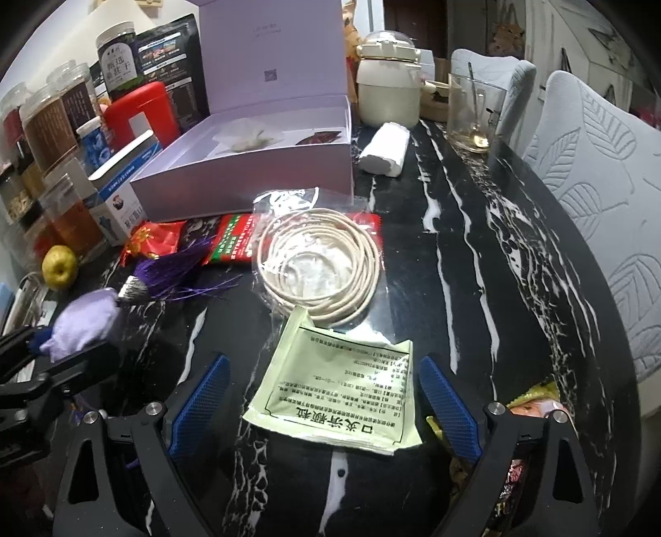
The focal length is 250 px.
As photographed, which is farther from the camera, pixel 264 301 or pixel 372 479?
pixel 264 301

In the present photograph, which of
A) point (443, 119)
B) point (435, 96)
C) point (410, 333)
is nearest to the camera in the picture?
point (410, 333)

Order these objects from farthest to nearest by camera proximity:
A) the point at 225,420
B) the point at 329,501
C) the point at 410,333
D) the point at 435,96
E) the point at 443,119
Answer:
the point at 443,119 → the point at 435,96 → the point at 410,333 → the point at 225,420 → the point at 329,501

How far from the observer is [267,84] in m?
0.288

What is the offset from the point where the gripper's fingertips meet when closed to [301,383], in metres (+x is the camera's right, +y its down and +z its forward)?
(-0.011, 0.008, -0.024)

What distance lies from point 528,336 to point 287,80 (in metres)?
0.410

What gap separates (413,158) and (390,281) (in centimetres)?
19.1

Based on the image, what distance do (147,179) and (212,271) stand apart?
0.125 m

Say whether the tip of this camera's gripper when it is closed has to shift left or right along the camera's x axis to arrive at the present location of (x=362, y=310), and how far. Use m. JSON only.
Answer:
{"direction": "right", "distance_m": 0.019}

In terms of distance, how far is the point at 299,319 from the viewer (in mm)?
119

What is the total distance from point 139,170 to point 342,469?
0.321 metres

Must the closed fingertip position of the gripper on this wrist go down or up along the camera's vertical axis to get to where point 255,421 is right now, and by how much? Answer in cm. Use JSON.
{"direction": "down", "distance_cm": 2.6}

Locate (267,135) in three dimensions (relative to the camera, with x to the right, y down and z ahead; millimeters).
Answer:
(-87, -220, 332)

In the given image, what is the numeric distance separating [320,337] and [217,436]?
7.6 cm

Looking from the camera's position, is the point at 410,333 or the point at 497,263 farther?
the point at 497,263

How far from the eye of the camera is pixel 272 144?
0.311 m

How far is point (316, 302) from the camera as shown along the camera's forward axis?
0.131 metres

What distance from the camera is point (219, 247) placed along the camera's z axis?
179 millimetres

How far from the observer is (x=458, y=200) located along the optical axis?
0.685 ft

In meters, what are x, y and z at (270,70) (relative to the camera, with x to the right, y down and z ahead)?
(-0.080, -0.310, 0.270)

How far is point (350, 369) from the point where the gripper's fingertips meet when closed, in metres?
0.023

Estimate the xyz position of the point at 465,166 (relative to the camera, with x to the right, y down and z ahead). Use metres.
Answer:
(0.173, -0.141, 0.255)

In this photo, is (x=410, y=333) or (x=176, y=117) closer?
(x=410, y=333)

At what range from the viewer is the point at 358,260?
0.147 m

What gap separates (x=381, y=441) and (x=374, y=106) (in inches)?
15.05

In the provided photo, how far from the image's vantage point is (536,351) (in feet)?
0.375

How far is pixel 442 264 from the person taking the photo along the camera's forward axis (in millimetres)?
162
